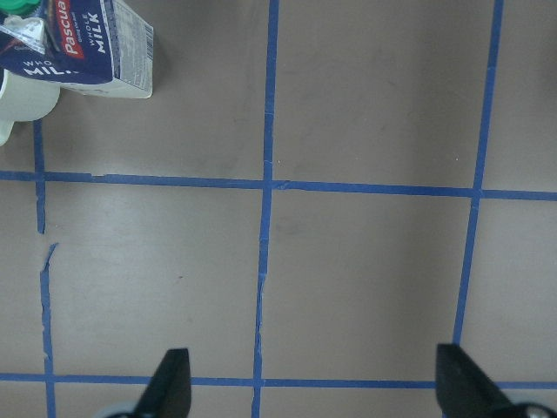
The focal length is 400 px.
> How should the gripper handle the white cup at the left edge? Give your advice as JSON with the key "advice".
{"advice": "Grip it gently and keep it upright in case there is something in it, taking care not to knock the item beside it."}
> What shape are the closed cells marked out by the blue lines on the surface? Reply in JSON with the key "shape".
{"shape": "rectangle"}
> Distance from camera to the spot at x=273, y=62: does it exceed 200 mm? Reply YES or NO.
YES
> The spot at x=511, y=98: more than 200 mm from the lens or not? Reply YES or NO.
YES
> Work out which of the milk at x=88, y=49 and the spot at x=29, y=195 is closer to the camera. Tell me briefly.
The milk at x=88, y=49.
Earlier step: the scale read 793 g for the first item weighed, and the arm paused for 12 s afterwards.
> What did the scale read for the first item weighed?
The scale read 793 g.
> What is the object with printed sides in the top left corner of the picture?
It is a milk carton.
